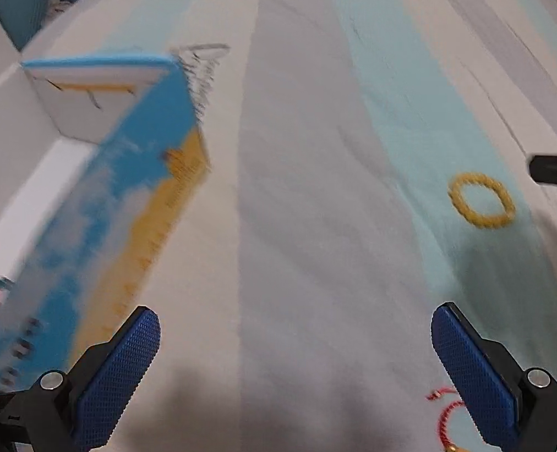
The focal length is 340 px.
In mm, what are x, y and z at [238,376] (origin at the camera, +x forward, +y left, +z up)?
(215, 28, -103)

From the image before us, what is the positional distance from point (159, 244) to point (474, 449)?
0.957 feet

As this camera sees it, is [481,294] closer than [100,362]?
No

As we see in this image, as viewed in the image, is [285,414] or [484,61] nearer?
[285,414]

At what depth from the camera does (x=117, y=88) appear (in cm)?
24.9

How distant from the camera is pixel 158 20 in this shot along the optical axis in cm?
53.6

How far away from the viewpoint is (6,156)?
28.0cm

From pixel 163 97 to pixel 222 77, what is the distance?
22.8 cm

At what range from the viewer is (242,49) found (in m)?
0.451

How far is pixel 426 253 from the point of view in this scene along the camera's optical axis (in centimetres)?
26.2

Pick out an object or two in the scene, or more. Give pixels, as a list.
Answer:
- red cord bracelet [460, 429]

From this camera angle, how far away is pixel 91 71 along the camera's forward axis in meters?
0.240

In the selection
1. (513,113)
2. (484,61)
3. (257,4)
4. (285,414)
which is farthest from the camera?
(257,4)

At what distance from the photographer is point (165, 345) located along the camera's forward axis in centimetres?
22.5

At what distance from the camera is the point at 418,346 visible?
8.77 inches

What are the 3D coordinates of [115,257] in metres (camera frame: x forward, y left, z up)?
(0.207, 0.109, -0.021)

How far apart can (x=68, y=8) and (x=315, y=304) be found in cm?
99.0

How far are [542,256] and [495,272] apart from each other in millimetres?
66
